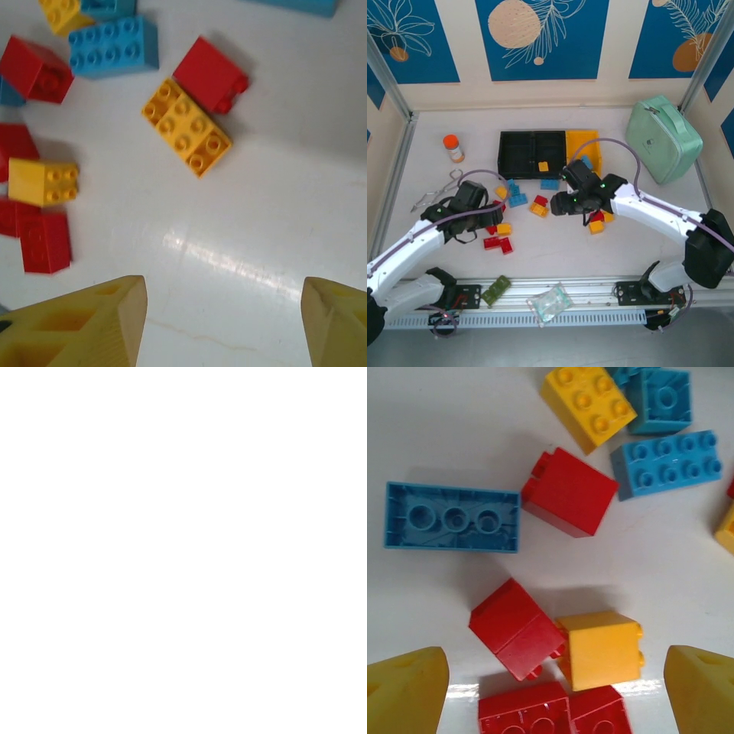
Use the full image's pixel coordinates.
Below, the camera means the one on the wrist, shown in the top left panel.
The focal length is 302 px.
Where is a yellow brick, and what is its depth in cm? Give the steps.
Position in the image: (186, 136)
Endpoints: (167, 142), (202, 110)
Apparent size = √((202 − 167)² + (142 − 110)²) = 47 px
Actual size ≈ 3.1 cm
Distance from the camera = focal length × actual size ÷ apparent size = 302 × 3.1 ÷ 47 = 19.9 cm
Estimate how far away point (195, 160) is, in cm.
19.2
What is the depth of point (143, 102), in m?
0.224
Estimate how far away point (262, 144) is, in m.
0.196
